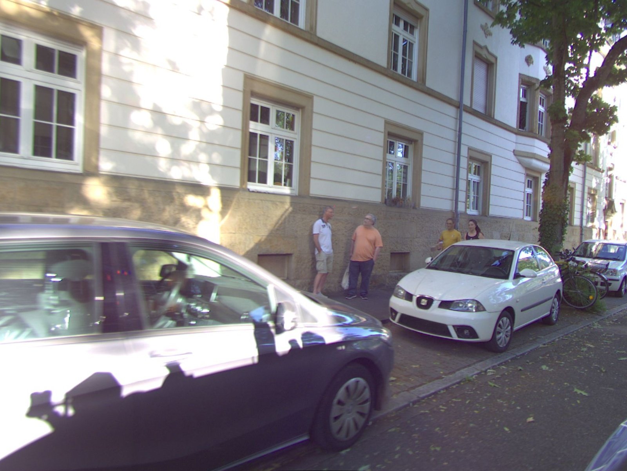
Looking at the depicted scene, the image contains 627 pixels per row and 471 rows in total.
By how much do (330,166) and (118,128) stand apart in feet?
13.4

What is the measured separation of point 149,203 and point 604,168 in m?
23.5

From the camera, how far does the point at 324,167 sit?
8128mm

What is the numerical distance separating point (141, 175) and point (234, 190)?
4.95 ft

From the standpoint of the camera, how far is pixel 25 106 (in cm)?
514

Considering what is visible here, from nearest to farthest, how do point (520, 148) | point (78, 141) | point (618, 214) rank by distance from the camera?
1. point (78, 141)
2. point (520, 148)
3. point (618, 214)

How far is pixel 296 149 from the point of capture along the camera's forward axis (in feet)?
26.1

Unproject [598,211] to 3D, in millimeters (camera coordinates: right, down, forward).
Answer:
(15178, -1216, 20392)

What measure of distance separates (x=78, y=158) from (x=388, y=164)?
6.69 meters

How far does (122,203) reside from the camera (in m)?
5.65

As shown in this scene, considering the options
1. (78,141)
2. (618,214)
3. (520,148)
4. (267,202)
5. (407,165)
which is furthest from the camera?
(618,214)

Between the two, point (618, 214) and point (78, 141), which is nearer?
point (78, 141)

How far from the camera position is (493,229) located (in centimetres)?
1287

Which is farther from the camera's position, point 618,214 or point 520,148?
point 618,214

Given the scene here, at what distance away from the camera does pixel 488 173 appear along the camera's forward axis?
12775 millimetres

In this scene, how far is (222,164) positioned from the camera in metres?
6.70

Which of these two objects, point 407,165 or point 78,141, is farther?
point 407,165

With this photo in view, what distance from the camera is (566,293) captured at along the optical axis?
8220mm

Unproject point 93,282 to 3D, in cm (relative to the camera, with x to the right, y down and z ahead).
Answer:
(-169, 35, 303)

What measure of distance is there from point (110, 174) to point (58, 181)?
0.63m

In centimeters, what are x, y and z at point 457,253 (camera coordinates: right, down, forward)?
(240, 28, 641)

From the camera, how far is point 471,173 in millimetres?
12345

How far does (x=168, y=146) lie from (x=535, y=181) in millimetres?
14697
